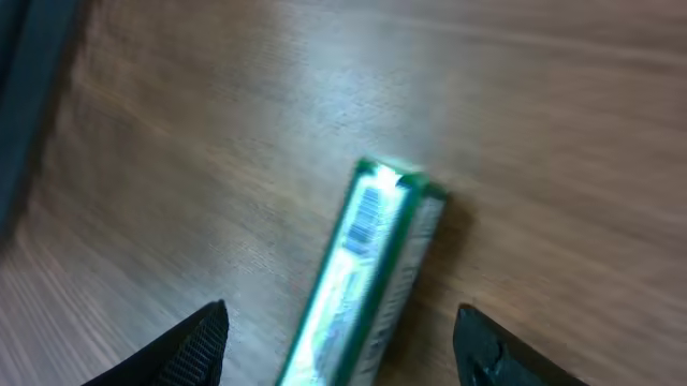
Prompt: Give an estimate of the distance between the spot at column 639, row 122 and the green stick pack seen at column 369, row 267. Use m.
Response: 0.100 meters

Prompt: Determine the distance from the spot at column 26, row 44 to the spot at column 531, row 231. Use m.
Response: 0.372 meters

Prompt: Which one is more in the foreground, the green stick pack seen at column 369, row 267 or the spot at column 26, row 44?
Response: The green stick pack seen at column 369, row 267

Prompt: Estimate the camera's range to the spot at column 394, row 302. Use m.
Response: 0.125 meters

Prompt: What is the depth value of the spot at column 127, row 343 (m)?
Response: 0.216 meters

Prompt: Of the spot at column 247, row 36 and the spot at column 462, row 167, which sits deeper in the scene?
Response: The spot at column 247, row 36

